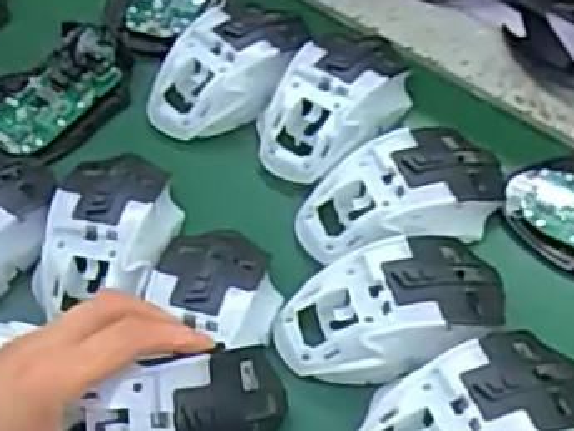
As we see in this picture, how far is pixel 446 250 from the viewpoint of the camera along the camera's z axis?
50.9cm

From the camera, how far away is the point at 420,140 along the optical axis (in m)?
0.542

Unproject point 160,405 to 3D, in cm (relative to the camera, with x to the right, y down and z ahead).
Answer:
(-5.5, 8.2, 41.5)

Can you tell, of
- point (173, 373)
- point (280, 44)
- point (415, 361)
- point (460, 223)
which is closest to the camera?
point (173, 373)

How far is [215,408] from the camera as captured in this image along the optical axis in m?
0.420

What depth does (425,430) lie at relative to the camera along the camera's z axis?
1.473ft

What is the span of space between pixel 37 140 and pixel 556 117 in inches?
12.05

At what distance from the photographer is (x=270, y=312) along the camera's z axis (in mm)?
508

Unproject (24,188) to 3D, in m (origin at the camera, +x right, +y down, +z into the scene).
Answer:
(-0.147, -0.015, 0.530)

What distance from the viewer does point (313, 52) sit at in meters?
0.573

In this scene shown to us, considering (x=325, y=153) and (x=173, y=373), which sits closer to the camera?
(x=173, y=373)

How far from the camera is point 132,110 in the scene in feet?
1.912

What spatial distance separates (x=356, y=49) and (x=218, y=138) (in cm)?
10.0

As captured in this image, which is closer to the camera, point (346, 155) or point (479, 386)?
point (479, 386)

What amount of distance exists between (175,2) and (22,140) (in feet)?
0.499

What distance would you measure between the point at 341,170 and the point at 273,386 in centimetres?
13.9

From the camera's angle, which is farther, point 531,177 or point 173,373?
point 531,177

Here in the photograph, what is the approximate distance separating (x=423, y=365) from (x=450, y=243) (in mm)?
78

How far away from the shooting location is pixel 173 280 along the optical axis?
48.8cm

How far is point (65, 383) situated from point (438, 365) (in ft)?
0.574

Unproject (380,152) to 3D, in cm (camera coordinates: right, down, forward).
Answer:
(5.0, -3.4, 53.0)

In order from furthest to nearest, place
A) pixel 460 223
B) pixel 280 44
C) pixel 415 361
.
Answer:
1. pixel 280 44
2. pixel 460 223
3. pixel 415 361

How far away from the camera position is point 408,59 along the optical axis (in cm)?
59.5
